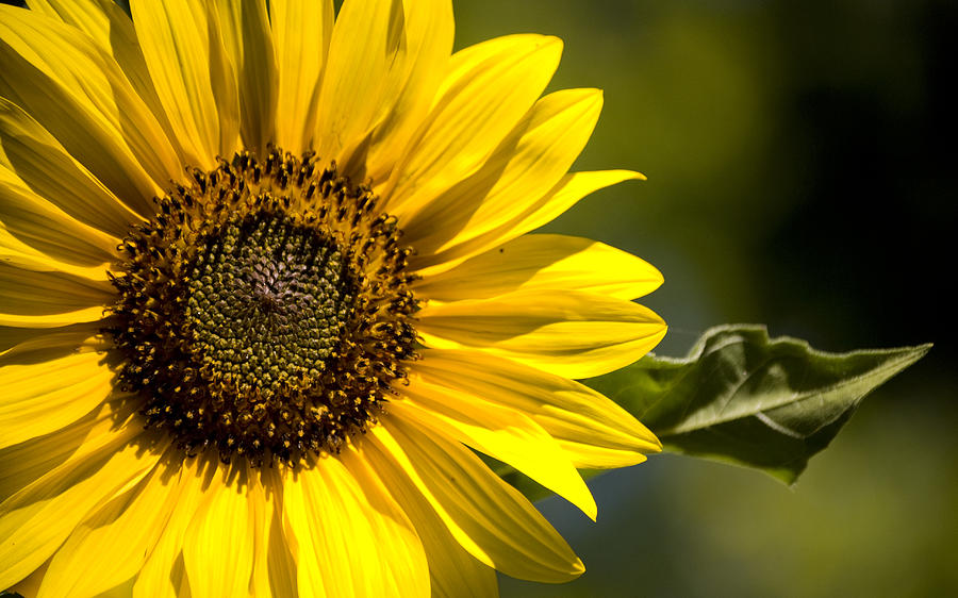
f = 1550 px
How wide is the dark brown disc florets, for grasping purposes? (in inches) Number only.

2.9

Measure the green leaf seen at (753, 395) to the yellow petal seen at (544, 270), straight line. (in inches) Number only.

2.5

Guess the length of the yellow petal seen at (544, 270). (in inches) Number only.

2.2

